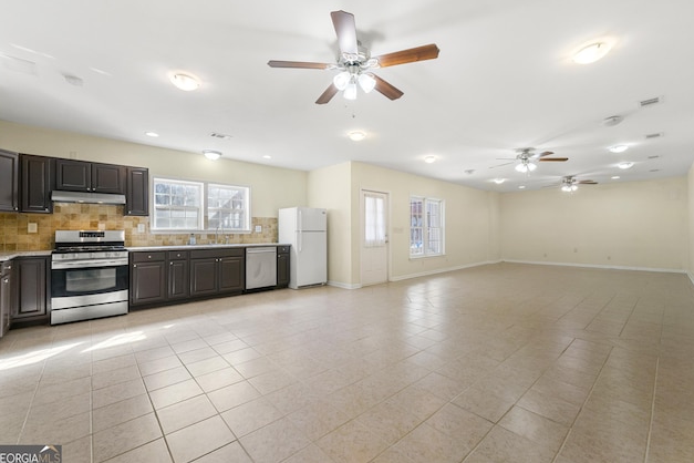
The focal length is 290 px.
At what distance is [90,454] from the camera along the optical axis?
5.04ft

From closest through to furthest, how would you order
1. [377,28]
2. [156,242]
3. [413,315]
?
1. [377,28]
2. [413,315]
3. [156,242]

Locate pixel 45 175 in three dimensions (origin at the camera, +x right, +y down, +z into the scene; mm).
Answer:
(-4111, -762, 3923)

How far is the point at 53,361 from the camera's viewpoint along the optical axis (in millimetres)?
2651

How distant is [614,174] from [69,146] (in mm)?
11622

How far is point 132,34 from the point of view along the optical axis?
2.22m

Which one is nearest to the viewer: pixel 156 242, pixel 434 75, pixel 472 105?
pixel 434 75

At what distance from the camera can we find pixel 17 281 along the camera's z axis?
3487 millimetres

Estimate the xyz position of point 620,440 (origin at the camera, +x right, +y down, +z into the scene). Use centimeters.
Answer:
(156, 119, 166)

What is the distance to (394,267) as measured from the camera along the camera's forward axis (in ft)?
23.2

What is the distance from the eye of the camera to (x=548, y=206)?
10105 millimetres

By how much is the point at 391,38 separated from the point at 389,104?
3.91 ft

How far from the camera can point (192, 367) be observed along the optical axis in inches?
100

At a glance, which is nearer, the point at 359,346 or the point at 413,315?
the point at 359,346

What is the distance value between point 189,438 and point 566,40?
12.5ft

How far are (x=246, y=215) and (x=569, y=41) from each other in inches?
222

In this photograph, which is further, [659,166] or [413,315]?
[659,166]

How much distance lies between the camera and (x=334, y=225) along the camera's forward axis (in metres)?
6.46

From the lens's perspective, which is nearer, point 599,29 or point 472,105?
point 599,29

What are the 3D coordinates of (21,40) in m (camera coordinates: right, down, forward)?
(-2.57, -1.51, 2.27)

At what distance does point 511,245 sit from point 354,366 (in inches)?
412

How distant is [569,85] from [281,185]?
5349mm

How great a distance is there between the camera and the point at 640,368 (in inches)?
99.6
